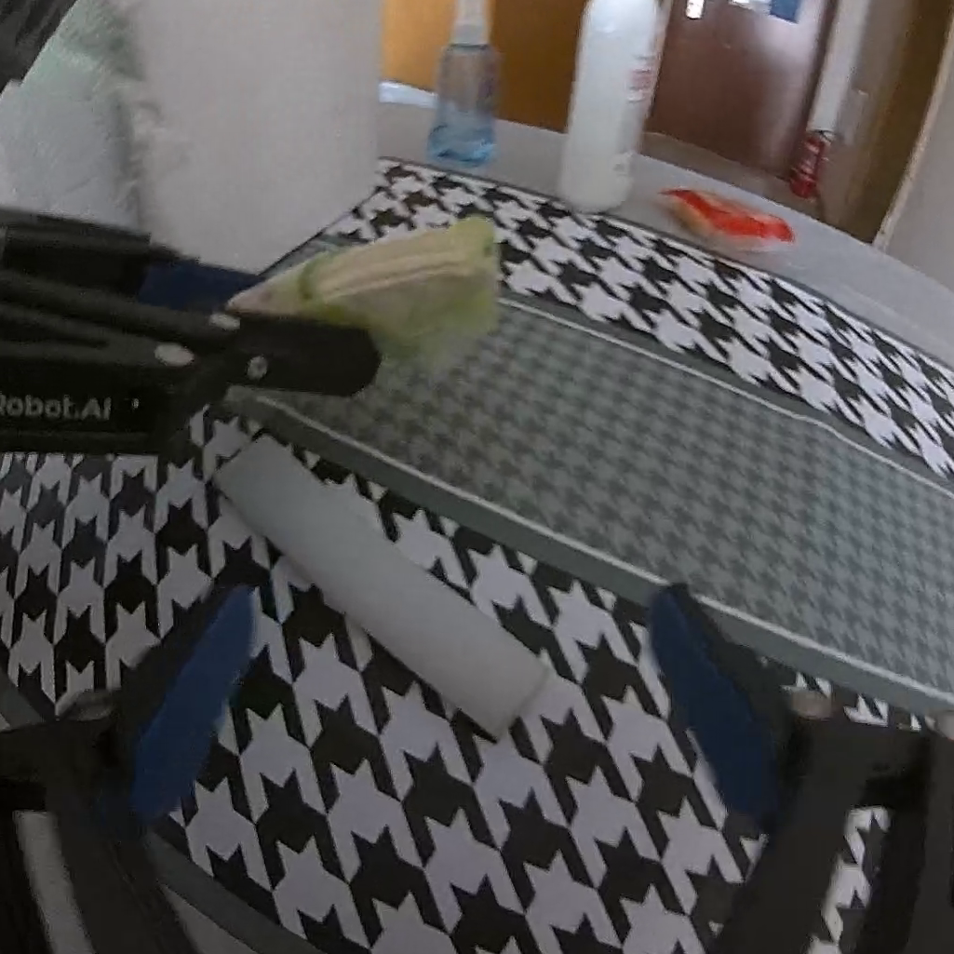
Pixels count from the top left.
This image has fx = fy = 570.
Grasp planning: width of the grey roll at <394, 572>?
2.1 centimetres
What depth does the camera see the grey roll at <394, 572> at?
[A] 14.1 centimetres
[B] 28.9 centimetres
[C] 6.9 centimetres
[A] 14.1 centimetres
